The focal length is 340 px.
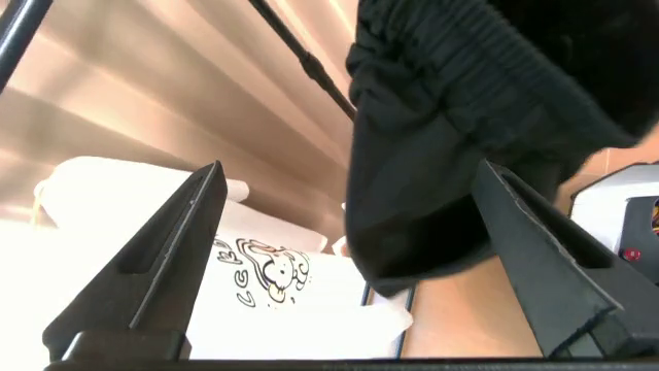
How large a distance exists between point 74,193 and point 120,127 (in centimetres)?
16.3

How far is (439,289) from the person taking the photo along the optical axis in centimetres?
114.4

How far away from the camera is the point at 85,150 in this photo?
1.619 feet

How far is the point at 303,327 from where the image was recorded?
0.455 meters

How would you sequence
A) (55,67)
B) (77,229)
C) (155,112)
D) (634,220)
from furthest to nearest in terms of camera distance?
1. (634,220)
2. (155,112)
3. (55,67)
4. (77,229)

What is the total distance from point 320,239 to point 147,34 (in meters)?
0.701

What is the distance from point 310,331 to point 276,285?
0.136 metres

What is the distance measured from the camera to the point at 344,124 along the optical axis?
3.988 feet

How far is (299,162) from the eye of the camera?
1.043m

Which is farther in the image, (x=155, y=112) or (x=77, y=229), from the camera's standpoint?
(x=155, y=112)

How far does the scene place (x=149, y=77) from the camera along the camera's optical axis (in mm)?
602

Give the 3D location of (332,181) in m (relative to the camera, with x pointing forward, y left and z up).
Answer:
(1.230, -0.011, 0.018)

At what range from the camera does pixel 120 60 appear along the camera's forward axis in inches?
21.80

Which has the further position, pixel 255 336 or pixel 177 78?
pixel 177 78

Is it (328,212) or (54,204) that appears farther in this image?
(328,212)

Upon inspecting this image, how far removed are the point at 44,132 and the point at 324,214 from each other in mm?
794

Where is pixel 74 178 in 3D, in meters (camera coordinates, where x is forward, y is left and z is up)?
(0.426, 0.329, 0.010)

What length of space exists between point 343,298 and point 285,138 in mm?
452

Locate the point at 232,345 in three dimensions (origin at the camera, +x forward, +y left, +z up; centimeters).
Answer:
(34.2, 10.0, -16.4)

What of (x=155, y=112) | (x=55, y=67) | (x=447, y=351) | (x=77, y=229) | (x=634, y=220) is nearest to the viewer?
(x=77, y=229)

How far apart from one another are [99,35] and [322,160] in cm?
70.2

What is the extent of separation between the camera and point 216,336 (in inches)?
13.46

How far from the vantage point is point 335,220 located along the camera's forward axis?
120.4cm
